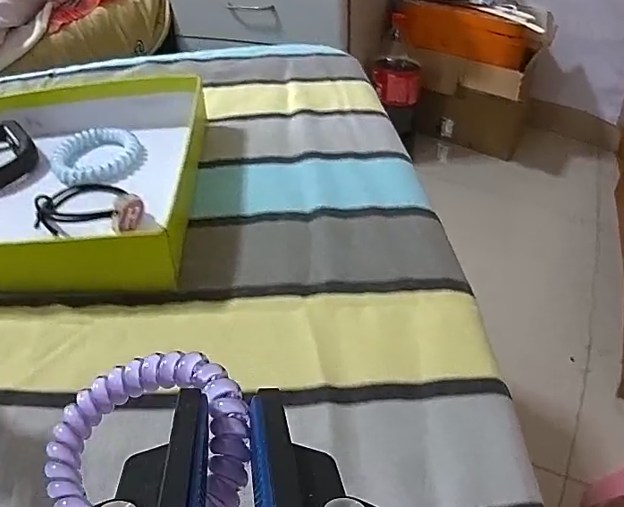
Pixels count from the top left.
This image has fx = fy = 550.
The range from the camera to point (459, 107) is 1184 mm.
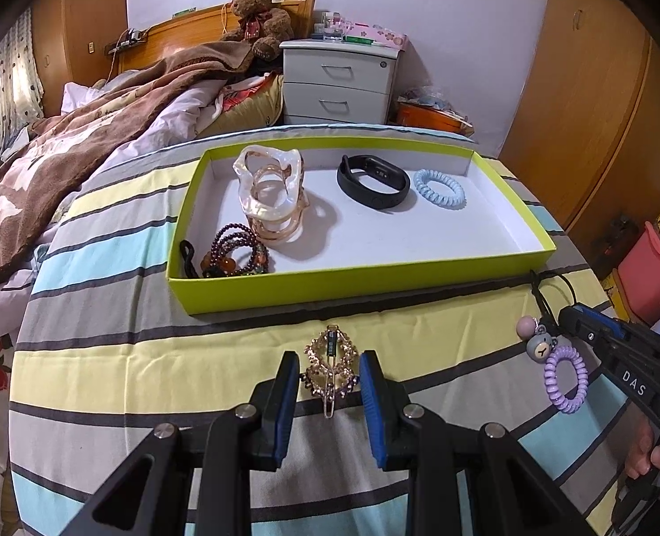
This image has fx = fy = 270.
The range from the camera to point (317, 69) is 764 mm.
